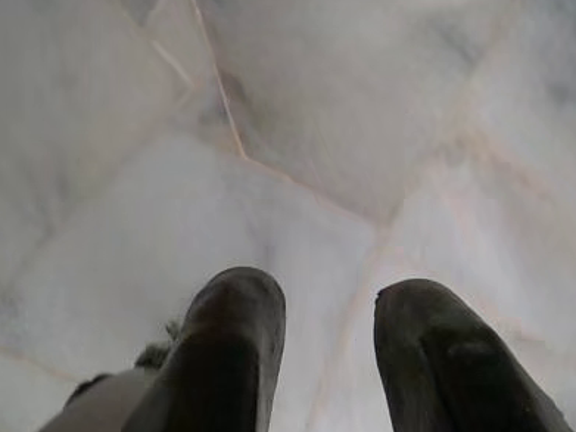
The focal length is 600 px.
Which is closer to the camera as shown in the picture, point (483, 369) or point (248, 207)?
point (483, 369)

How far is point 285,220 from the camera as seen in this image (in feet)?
2.004

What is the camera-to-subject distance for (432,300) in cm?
8.3

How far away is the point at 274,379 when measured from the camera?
0.091m

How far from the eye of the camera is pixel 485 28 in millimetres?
607

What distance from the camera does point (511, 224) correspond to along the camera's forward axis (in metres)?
0.617

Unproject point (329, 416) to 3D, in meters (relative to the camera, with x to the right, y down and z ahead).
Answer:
(0.043, 0.215, 0.619)

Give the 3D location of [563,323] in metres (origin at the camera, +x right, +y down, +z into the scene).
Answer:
(0.299, 0.117, 0.625)

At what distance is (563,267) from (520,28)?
0.252 meters

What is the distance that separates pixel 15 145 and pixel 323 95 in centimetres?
31.1

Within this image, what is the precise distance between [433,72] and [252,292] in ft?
1.858

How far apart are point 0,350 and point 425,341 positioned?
635 millimetres

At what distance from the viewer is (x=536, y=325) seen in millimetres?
624

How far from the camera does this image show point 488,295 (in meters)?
0.620

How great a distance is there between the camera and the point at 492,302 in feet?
2.041

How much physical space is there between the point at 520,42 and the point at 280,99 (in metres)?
0.252

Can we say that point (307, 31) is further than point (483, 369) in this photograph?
Yes

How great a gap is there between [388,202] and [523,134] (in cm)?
15.8

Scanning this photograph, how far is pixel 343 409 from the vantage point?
0.619m

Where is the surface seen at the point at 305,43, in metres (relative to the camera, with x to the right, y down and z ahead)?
(0.017, -0.171, 0.604)

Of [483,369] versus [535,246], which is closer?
[483,369]
